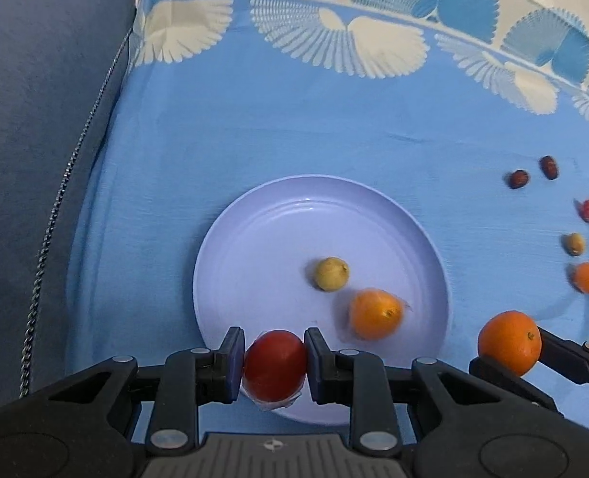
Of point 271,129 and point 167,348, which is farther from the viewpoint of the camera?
point 271,129

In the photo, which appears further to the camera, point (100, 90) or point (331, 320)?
point (100, 90)

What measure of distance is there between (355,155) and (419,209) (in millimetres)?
85

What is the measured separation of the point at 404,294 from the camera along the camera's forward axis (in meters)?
0.279

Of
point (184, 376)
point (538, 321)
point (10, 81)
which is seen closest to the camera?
point (184, 376)

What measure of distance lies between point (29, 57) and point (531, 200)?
0.540 m

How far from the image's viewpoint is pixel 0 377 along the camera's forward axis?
0.472ft

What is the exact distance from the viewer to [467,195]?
353 mm

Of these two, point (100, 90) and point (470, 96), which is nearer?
point (100, 90)

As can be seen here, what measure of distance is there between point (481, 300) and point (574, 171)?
1.070ft

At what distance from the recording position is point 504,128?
0.422 m

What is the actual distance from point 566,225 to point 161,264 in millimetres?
468

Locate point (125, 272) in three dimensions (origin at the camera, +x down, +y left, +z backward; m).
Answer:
(0.026, 0.133, -0.257)

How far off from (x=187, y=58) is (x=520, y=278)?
1.528 feet

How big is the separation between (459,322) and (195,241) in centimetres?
23.5

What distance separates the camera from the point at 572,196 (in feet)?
1.269

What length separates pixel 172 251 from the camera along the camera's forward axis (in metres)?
0.275

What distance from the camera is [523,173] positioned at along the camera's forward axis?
1.192ft

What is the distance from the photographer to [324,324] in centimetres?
26.2

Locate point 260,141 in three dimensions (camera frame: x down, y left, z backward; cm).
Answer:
(-9.8, 3.4, -34.7)

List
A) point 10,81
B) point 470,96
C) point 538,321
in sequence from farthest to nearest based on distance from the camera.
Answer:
1. point 470,96
2. point 538,321
3. point 10,81

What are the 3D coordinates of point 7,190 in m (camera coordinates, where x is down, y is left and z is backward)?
(-0.033, 0.184, -0.173)

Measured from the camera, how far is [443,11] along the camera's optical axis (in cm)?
46.8
